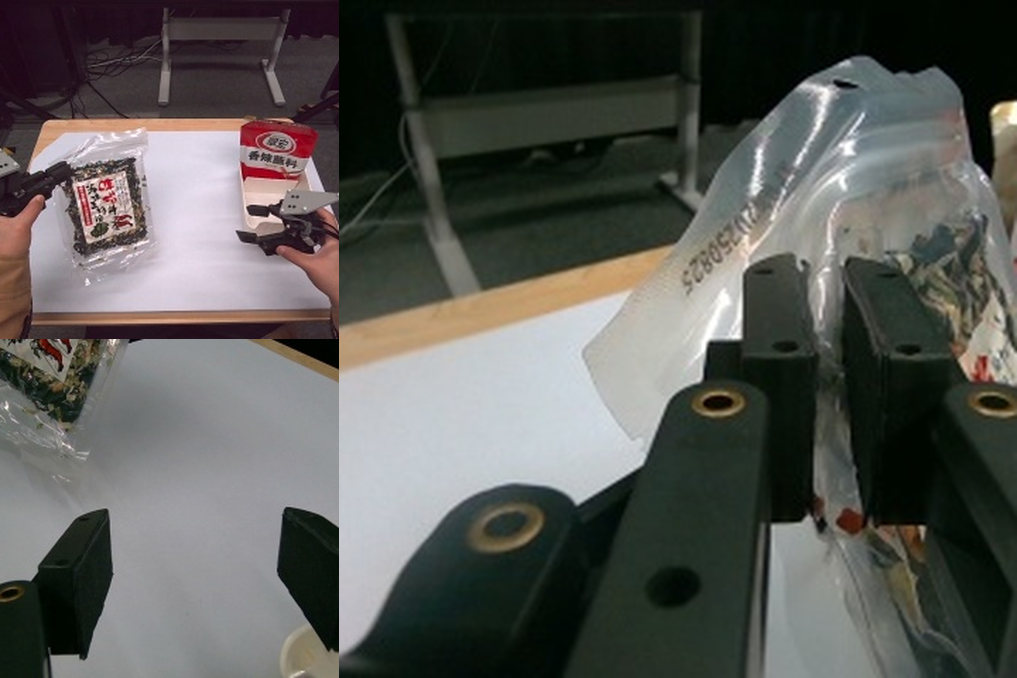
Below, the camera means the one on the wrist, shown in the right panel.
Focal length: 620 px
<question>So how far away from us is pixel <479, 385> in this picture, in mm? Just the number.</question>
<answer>415</answer>
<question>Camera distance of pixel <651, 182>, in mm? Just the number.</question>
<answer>2196</answer>
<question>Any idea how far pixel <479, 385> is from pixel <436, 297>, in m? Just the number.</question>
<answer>1.312</answer>
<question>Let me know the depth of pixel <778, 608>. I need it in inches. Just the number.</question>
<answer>11.0</answer>
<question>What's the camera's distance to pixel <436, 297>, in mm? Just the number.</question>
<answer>1637</answer>
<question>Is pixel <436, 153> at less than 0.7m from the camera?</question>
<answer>no</answer>
